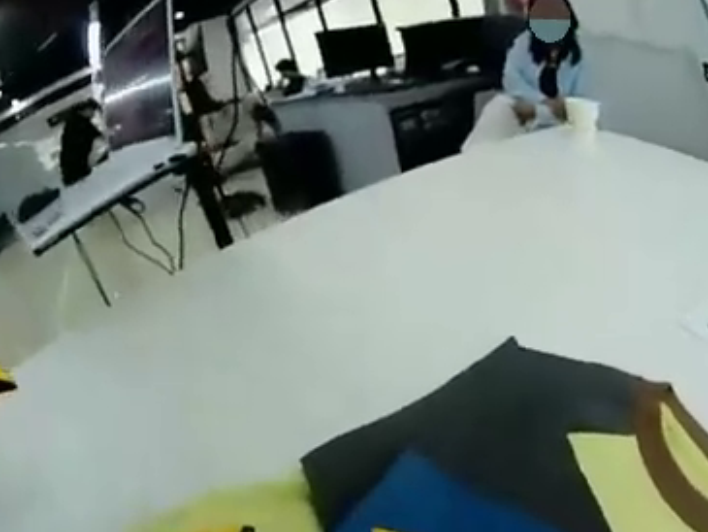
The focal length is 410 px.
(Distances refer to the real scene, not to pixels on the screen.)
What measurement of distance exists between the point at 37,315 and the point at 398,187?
310.7 centimetres

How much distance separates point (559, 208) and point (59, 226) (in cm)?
60.5

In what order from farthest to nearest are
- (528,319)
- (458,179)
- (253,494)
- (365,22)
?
(365,22)
(458,179)
(528,319)
(253,494)

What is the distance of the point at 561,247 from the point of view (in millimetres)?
366

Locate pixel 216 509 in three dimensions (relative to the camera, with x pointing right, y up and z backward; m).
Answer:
(-0.072, -0.129, -0.181)

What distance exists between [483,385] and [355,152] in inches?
84.70

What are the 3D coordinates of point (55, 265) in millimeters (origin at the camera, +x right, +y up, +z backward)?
(-2968, 143, -3346)

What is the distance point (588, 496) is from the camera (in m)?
0.154

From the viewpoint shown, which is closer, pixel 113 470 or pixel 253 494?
pixel 253 494

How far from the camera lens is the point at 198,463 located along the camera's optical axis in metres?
0.216

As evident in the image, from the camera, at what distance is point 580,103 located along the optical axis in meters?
0.661

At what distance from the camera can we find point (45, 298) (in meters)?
2.697

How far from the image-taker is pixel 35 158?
447.7 centimetres

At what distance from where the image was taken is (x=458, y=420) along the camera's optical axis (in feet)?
0.673

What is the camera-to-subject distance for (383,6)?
11.870 feet

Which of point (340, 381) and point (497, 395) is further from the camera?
point (340, 381)

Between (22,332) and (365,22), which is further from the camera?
(365,22)

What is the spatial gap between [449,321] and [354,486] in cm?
15.7

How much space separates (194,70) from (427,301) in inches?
114.48

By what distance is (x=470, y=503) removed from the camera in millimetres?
163

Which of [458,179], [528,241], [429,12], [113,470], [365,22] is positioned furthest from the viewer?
[365,22]

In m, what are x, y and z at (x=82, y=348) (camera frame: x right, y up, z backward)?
(-0.291, -0.079, -0.365)

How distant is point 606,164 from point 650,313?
0.414 m
